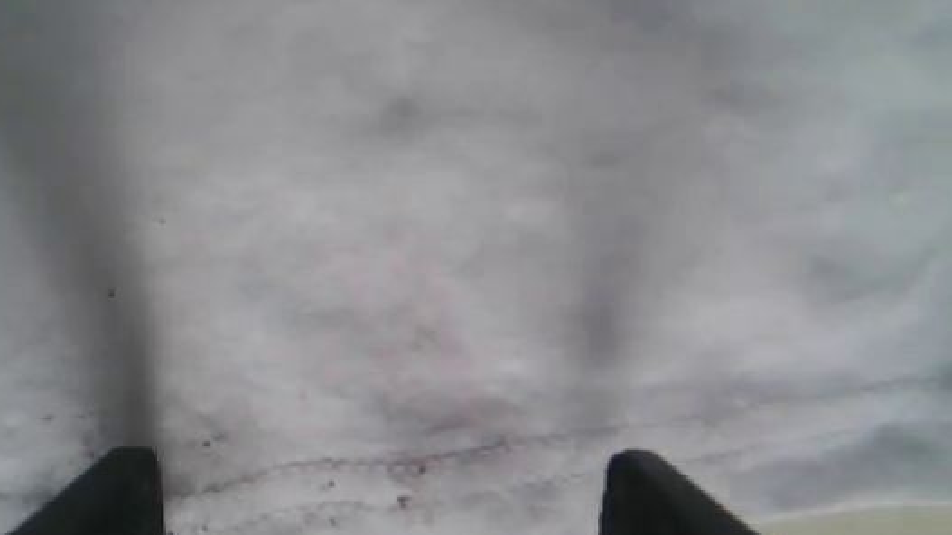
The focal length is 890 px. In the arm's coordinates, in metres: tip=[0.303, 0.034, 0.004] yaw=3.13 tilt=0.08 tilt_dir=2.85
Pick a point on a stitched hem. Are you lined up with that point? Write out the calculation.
Stitched hem: pixel (401, 465)
Going straight down, the gripper lands at: (365, 428)
Gap right in the picture ≈ 0.006 m
Gap up in the picture ≈ -0.007 m
Picture right, in the arm's axes = (cos(yaw), sin(yaw)) = (cos(3.13), sin(3.13)) = (-1.000, 0.012)
Picture up, in the arm's axes = (-sin(yaw), cos(yaw)) = (-0.012, -1.000)
Move = gap right · picture right + gap up · picture up = 0.006 · (-1.000, 0.012) + (-0.007) · (-0.012, -1.000) = (-0.006, 0.007) m
New position = tip + move = (0.303, 0.034) + (-0.006, 0.007) = (0.297, 0.041) m
Length of the move = √((-0.006)² + 0.007²) = 0.009 m
Lined up (within 0.02 m)? 0.009 < 0.02, so yes
